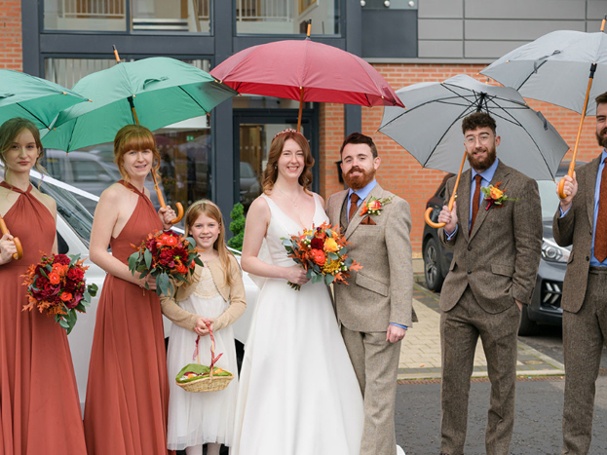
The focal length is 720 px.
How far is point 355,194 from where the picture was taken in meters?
4.38

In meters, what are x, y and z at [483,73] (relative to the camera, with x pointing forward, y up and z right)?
(4.45, 0.96, 1.13)

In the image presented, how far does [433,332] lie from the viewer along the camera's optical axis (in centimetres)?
917

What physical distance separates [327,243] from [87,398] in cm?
177

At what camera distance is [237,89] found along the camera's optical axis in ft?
15.9

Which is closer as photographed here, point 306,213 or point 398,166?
point 306,213

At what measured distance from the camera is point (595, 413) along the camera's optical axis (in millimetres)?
6072

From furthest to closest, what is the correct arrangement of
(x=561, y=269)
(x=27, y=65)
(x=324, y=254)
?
(x=27, y=65) > (x=561, y=269) > (x=324, y=254)

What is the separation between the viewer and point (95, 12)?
1211 centimetres

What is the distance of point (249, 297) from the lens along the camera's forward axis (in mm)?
5121

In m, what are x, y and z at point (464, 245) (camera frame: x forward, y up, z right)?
(4.60, -0.11, 1.04)

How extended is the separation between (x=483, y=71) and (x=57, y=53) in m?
9.47

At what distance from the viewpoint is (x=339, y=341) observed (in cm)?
432

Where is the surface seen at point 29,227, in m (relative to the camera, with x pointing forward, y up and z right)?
(4.12, 0.00, -1.56)

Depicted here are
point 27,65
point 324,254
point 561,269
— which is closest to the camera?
point 324,254

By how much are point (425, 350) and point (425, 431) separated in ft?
8.62

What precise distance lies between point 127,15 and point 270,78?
8.82m

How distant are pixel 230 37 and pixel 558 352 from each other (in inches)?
295

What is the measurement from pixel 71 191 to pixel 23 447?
223 cm

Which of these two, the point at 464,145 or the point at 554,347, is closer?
the point at 464,145

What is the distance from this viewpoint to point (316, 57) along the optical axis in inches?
170

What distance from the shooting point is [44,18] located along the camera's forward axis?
1209 centimetres

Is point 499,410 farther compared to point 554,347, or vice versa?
point 554,347
